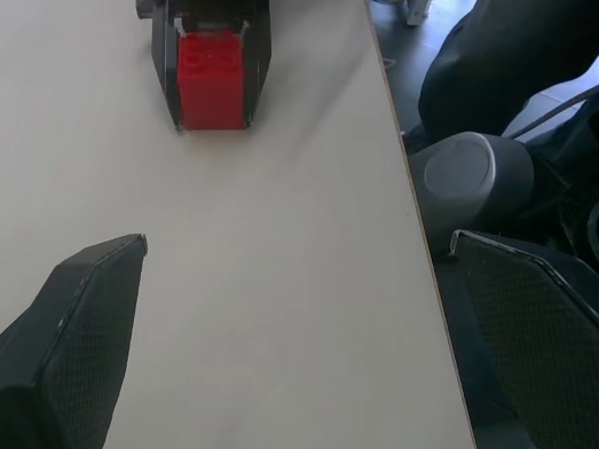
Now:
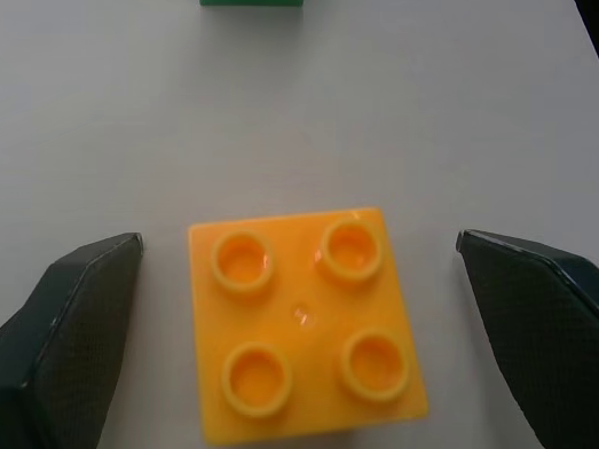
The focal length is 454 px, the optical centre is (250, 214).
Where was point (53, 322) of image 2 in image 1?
on the gripper
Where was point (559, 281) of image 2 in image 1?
on the gripper
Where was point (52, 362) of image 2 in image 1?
on the gripper
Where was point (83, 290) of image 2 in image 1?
on the gripper
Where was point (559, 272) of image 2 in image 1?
on the gripper
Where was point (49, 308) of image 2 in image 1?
on the gripper
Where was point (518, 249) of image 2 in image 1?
on the gripper
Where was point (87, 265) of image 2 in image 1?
on the gripper
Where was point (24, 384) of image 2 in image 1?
on the gripper
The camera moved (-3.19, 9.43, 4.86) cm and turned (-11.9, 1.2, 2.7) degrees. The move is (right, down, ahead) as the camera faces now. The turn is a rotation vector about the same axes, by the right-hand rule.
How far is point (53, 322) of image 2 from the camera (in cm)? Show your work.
In image 1: it moves with the camera, so can't triangulate
Depth ≈ 6.3 cm
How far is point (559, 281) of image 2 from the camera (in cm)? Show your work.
In image 1: it moves with the camera, so can't triangulate
Depth ≈ 6.9 cm
